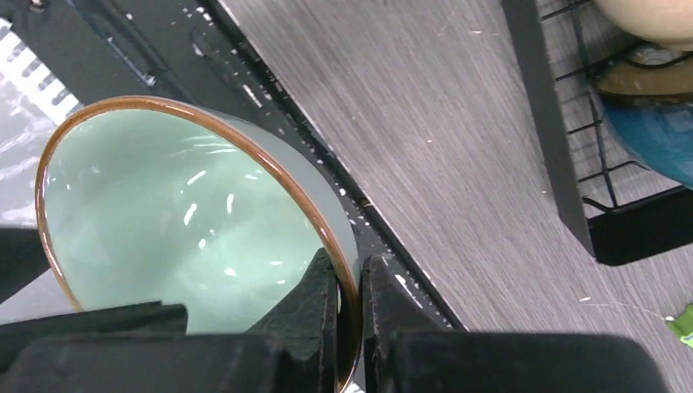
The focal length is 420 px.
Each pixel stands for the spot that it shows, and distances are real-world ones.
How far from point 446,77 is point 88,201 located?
20.6 cm

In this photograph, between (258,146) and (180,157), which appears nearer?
(258,146)

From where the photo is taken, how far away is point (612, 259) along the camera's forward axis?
24.1 cm

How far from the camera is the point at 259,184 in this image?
15.3 cm

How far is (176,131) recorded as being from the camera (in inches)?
5.40

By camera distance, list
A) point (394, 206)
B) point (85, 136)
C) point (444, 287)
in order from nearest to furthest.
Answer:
point (85, 136), point (394, 206), point (444, 287)

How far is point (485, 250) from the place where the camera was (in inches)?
12.52

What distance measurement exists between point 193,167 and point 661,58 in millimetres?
210

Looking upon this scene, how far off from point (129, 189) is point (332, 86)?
14.9cm

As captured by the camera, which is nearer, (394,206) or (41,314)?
(394,206)

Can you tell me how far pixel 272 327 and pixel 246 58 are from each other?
21.8 cm

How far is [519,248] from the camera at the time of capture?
1.038 feet

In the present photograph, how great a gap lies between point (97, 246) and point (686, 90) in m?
0.234

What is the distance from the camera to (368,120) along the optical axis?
0.278m

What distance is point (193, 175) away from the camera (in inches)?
6.18

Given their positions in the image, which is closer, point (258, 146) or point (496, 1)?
point (258, 146)

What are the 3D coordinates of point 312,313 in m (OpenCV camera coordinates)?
(-0.007, 0.025, 0.090)

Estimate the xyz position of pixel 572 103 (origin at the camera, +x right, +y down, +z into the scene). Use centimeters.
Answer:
(14.7, -6.0, 26.9)

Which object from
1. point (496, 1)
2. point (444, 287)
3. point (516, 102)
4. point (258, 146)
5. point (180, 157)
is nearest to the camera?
point (258, 146)

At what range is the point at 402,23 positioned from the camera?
25.2 cm

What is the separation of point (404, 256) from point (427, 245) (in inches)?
0.79

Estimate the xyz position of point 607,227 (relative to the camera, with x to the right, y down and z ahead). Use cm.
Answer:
(17.0, 2.0, 26.6)

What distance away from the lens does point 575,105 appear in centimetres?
26.9
